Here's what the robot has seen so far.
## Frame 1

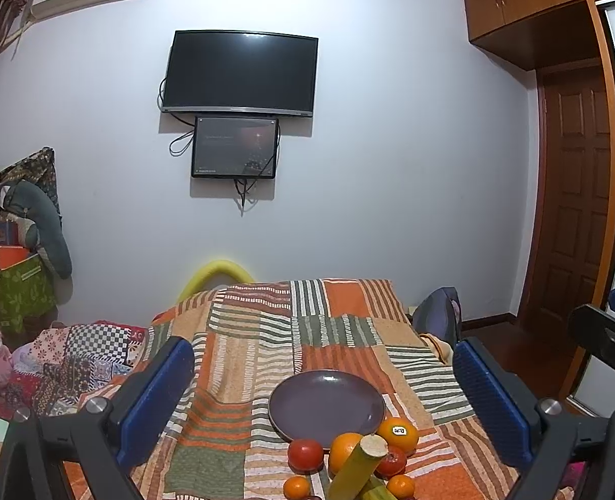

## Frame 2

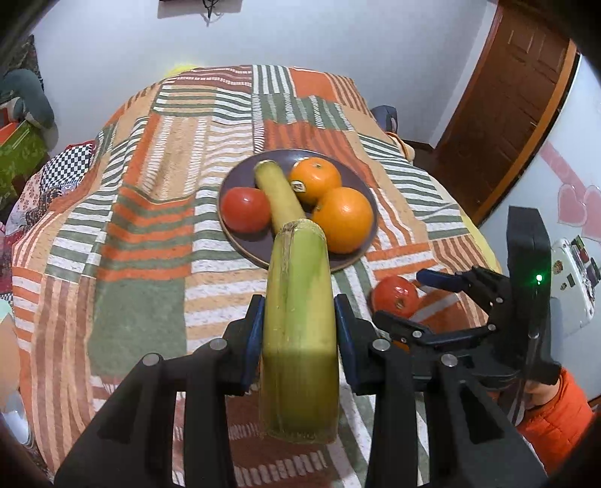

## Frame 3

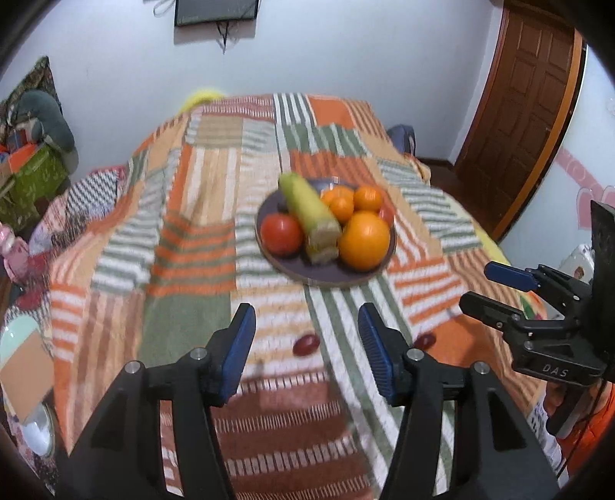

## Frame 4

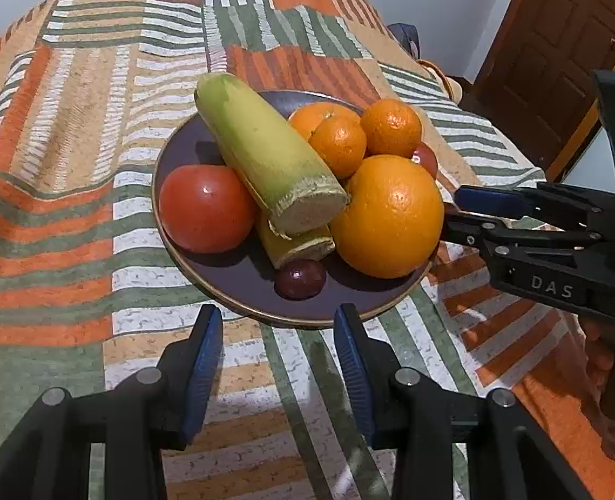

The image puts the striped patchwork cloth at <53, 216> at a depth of 17 centimetres.
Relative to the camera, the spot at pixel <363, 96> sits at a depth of 32 centimetres.
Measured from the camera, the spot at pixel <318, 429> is 14 centimetres away.
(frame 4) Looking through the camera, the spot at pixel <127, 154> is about 20 centimetres away.
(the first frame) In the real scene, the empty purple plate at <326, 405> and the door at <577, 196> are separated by 212 centimetres, point to point.
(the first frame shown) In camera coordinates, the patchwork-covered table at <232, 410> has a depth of 48 centimetres.
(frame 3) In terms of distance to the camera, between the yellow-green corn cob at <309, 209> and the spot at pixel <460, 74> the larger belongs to the spot at pixel <460, 74>.
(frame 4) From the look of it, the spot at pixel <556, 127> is 141 centimetres from the camera.
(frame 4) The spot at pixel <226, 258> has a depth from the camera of 18 centimetres.
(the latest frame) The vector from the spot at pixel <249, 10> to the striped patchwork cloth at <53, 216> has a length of 36 centimetres.
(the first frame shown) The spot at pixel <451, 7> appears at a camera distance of 148 centimetres.
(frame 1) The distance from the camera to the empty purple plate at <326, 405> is 49 centimetres.
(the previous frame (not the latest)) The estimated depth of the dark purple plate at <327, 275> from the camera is 28 centimetres.
